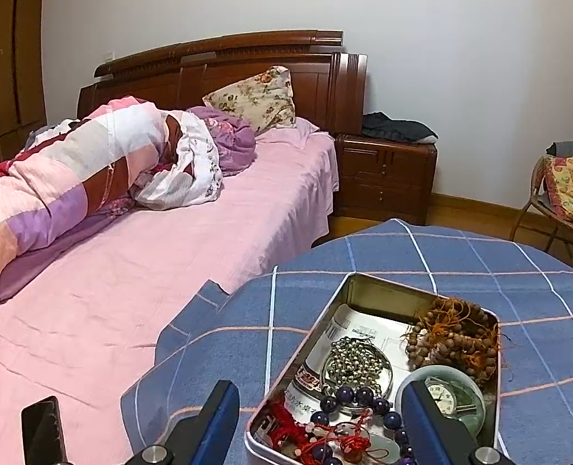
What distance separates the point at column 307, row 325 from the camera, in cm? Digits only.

30.2

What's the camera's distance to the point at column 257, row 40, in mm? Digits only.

1781

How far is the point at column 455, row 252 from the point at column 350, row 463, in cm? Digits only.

32.4

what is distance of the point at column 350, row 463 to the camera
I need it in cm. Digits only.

18.3

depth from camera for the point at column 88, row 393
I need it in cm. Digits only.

38.7

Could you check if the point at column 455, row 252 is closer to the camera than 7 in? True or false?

False

